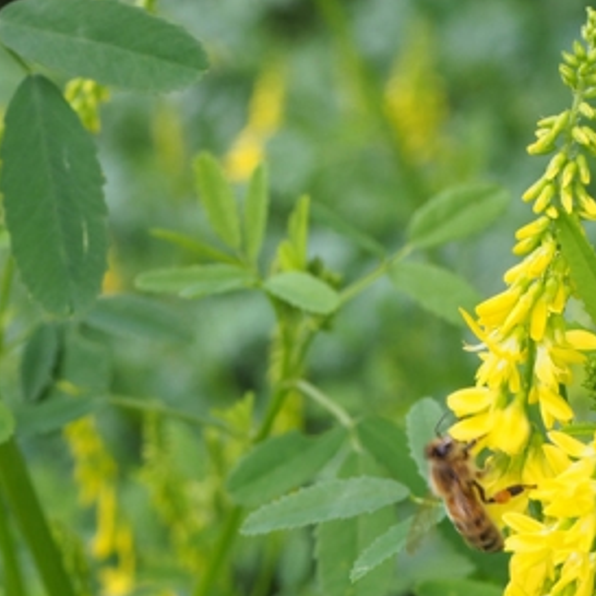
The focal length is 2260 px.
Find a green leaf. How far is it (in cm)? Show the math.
Position in the image: (53, 199)
Opposite edges: (33, 77), (70, 311)
Span in the image = √((70 - 33)² + (311 - 77)²) = 237 px
True span ≈ 2.9 cm
Depth = focal length × true span / span in the image = 2260 × 2.9 / 237 = 27.7 cm
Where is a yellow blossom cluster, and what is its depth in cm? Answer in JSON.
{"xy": [540, 291], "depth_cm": 22.9}
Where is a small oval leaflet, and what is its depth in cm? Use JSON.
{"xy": [101, 42], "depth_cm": 26.9}
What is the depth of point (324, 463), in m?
0.292
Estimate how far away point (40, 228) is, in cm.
27.2
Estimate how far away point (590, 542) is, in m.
0.224
